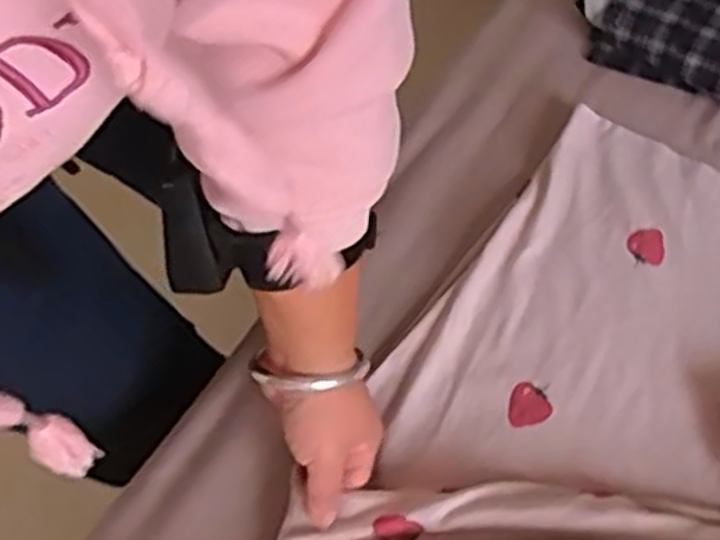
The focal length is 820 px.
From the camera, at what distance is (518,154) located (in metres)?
0.665

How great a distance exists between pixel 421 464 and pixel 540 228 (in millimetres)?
184

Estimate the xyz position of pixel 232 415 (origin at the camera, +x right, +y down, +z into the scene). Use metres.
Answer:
(-0.079, 0.095, 0.614)

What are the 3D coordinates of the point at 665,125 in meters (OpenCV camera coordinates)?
(0.248, -0.116, 0.628)

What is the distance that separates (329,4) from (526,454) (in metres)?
0.324

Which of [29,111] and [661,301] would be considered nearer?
[29,111]

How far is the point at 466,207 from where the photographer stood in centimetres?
67.5

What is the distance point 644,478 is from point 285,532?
223 millimetres

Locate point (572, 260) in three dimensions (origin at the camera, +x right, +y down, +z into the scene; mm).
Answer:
(156, -6, 588)

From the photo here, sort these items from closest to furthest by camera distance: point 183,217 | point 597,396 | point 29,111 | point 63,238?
1. point 29,111
2. point 183,217
3. point 597,396
4. point 63,238

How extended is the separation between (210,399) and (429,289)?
0.167 m

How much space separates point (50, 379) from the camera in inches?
29.56

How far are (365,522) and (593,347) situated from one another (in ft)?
0.595

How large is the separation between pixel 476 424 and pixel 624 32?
34.0cm

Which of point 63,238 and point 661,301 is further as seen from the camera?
point 63,238

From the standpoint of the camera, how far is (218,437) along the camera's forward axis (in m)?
0.610

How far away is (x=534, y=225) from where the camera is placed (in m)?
0.602

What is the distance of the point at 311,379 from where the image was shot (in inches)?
19.59

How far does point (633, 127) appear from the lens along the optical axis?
0.634 metres

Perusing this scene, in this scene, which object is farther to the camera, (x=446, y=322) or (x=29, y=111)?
(x=446, y=322)

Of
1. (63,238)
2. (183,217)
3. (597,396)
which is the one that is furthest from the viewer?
(63,238)

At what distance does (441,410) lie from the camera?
0.571m

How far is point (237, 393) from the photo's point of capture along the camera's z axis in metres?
0.618
